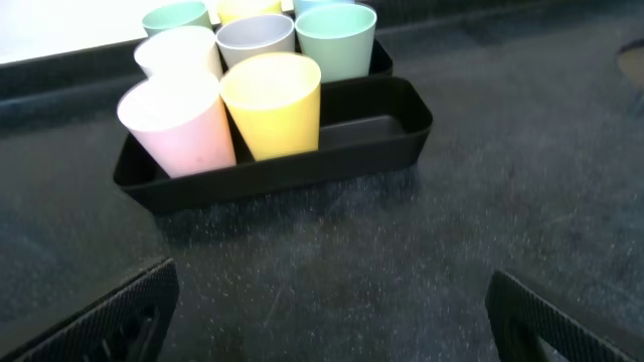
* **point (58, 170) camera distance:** 33.7 cm
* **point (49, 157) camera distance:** 35.3 cm
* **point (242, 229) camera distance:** 26.1 cm
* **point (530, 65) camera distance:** 36.8 cm
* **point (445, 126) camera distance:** 31.6 cm
